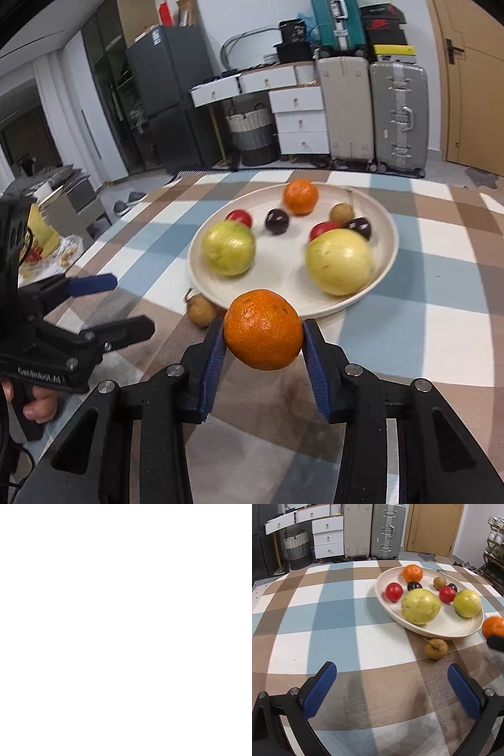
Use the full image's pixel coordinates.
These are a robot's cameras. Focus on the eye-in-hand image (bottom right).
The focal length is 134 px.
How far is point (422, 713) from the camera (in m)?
0.111
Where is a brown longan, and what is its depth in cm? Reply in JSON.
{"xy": [436, 648], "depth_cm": 14.1}
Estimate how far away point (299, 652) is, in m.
0.138
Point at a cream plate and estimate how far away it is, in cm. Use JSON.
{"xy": [458, 627], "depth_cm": 19.6}
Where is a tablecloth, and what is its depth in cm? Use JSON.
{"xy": [308, 623], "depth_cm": 17.1}
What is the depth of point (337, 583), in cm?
25.0
